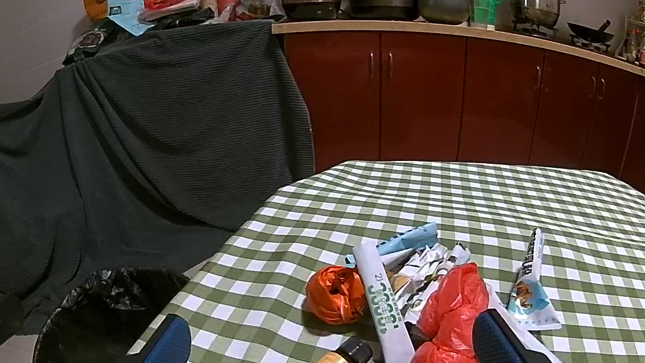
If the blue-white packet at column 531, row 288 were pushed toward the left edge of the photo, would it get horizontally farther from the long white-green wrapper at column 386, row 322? no
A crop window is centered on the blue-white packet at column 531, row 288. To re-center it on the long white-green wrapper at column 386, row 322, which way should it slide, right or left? left
